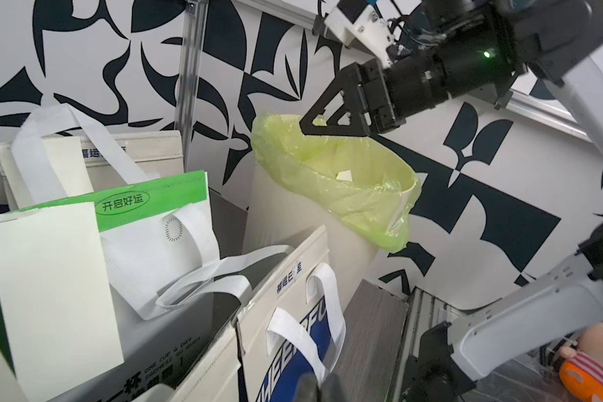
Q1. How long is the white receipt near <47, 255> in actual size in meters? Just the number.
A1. 0.139

